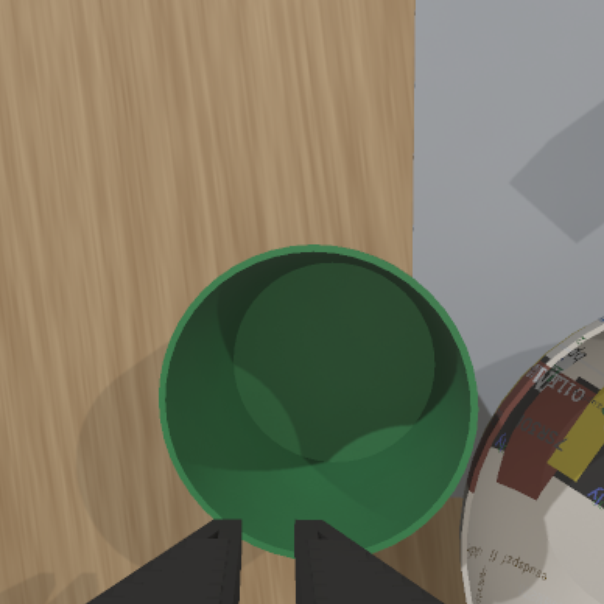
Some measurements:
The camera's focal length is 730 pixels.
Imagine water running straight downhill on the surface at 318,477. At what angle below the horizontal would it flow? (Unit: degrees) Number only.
84
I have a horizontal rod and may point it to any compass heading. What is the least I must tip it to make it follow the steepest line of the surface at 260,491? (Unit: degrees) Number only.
88
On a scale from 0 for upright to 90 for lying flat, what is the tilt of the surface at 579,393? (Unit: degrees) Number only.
55
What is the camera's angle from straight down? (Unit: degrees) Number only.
7
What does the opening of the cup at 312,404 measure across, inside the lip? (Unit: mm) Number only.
67
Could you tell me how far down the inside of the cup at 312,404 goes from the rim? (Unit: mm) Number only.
60
